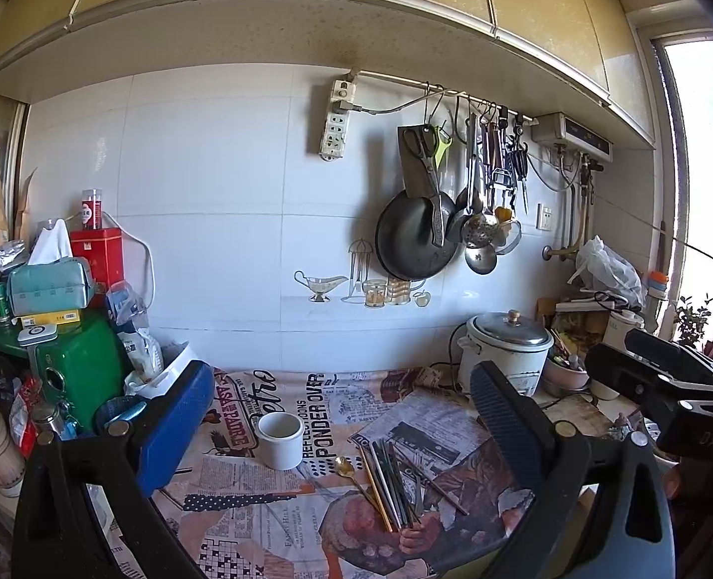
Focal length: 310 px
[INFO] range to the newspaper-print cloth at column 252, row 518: 386 mm
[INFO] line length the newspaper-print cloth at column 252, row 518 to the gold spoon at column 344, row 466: 215 mm
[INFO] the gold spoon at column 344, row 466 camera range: 539 mm
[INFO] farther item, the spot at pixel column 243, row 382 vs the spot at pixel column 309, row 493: the spot at pixel column 243, row 382
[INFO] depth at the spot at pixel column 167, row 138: 572 mm
